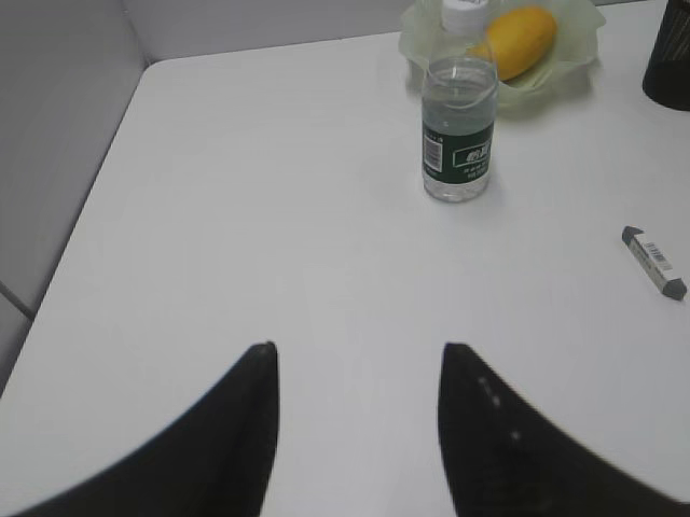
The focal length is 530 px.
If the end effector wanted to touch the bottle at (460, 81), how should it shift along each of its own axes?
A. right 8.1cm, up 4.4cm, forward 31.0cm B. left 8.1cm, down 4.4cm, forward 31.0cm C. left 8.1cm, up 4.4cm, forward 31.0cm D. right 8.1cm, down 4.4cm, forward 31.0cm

A

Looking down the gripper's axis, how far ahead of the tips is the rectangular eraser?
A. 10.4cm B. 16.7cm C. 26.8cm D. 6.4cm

C

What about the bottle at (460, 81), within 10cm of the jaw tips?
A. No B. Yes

A

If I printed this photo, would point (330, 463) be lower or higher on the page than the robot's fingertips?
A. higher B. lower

B

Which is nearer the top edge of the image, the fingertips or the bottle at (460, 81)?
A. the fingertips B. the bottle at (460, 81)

B

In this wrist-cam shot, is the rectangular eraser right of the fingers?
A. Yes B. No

A

